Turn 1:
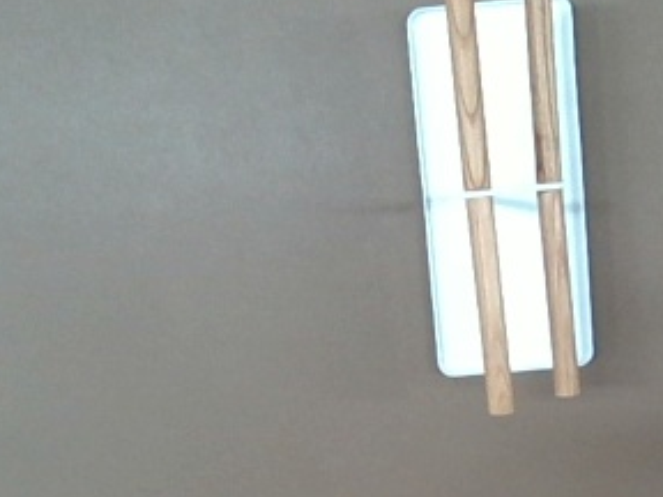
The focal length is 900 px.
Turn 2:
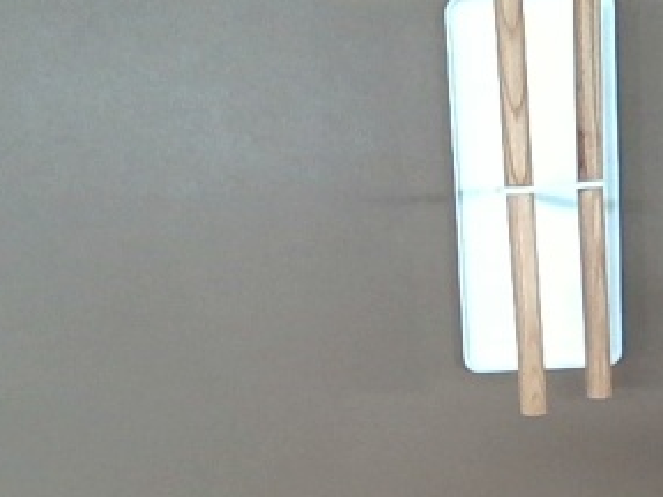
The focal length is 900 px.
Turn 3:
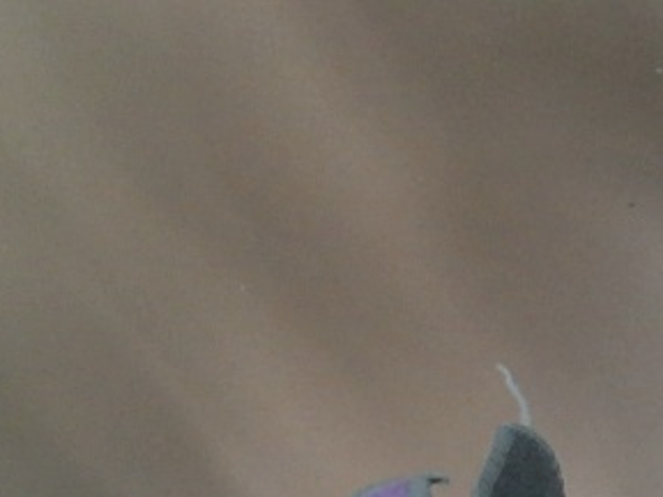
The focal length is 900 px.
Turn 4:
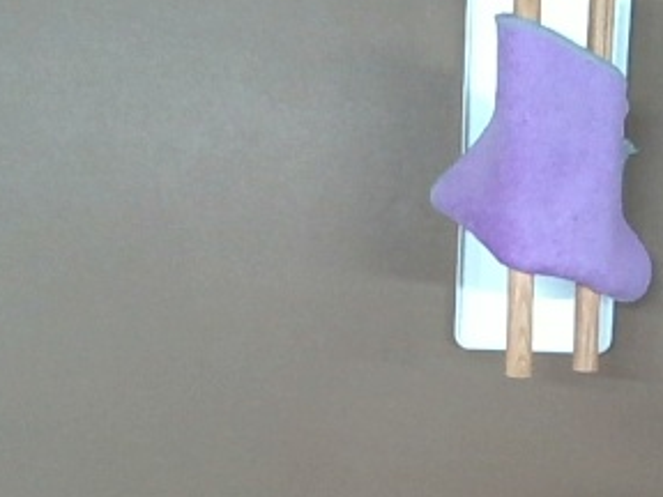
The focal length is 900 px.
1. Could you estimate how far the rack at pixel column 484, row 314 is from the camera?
That's 594mm.
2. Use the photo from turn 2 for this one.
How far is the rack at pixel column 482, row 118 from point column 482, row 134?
Around 10mm.
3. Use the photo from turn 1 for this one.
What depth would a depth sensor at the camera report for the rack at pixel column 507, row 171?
559mm.
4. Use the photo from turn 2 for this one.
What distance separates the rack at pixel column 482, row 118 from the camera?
It's about 580mm away.
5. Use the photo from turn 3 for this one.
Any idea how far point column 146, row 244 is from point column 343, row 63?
I get 169mm.
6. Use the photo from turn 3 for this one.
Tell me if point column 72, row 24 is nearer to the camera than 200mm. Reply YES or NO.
NO
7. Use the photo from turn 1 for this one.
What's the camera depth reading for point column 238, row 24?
621mm, roughly.
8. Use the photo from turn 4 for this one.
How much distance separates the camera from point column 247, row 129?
632mm or so.
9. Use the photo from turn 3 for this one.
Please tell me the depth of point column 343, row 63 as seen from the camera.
The depth is 418mm.
